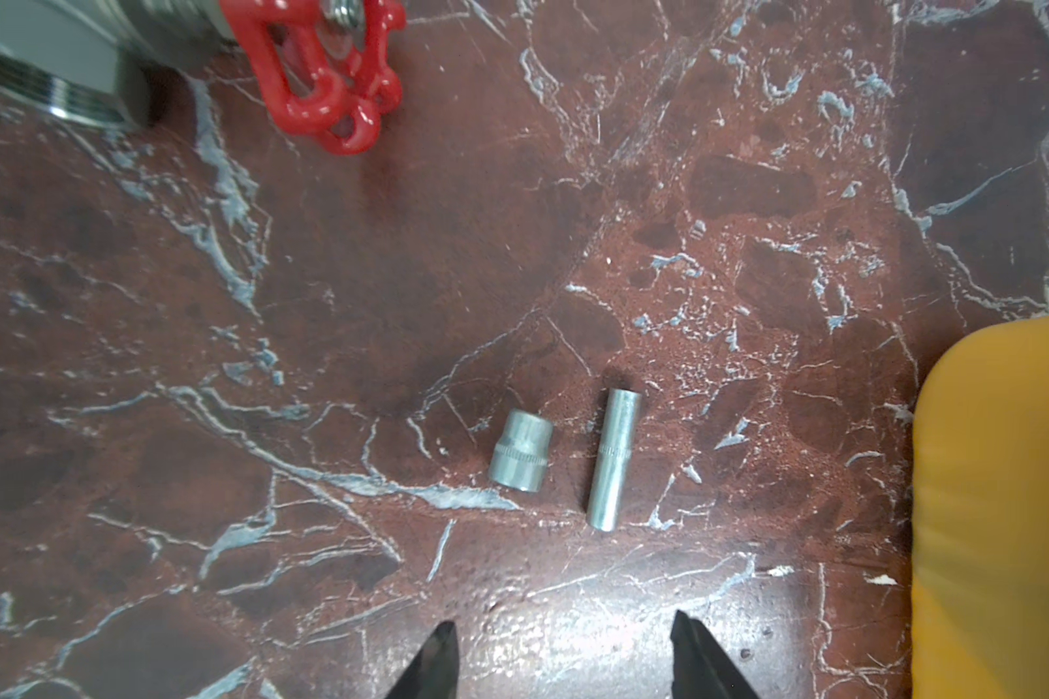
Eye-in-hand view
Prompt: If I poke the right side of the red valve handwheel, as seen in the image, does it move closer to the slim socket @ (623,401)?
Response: no

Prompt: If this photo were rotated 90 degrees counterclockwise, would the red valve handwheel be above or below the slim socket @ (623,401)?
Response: below

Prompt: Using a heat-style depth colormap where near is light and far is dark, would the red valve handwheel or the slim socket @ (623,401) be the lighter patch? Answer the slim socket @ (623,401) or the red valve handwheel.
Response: the red valve handwheel

